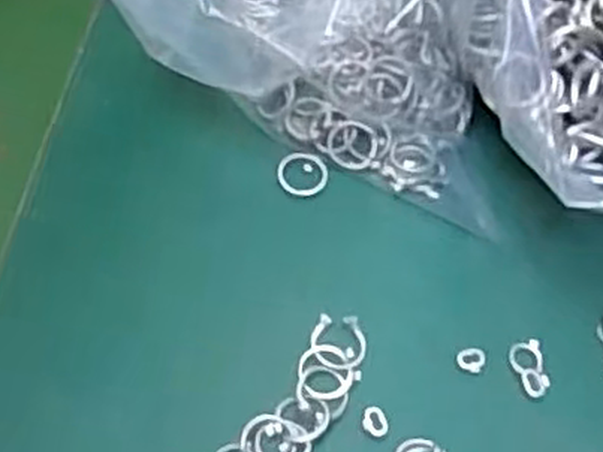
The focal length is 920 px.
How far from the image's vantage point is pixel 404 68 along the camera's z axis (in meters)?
0.416

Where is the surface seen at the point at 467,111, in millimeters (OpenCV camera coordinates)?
(75, -53, 425)

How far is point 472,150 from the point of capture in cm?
42.6

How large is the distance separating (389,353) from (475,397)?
0.121ft

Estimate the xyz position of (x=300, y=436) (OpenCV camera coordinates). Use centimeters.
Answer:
(-0.1, 7.9, 35.4)

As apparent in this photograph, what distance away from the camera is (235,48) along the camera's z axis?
0.407 metres

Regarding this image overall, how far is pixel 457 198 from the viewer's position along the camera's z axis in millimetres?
420

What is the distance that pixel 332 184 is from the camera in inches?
16.50

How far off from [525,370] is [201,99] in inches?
7.32

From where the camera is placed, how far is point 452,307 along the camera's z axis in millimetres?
391

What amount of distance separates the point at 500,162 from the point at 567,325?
0.267 ft

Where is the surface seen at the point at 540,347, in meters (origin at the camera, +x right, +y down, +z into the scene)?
(0.097, 0.049, 0.385)

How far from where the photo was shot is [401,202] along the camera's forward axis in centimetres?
41.6

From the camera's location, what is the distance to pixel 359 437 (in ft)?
1.178

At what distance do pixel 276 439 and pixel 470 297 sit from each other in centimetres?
10.4

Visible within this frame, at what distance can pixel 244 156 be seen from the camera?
0.419m
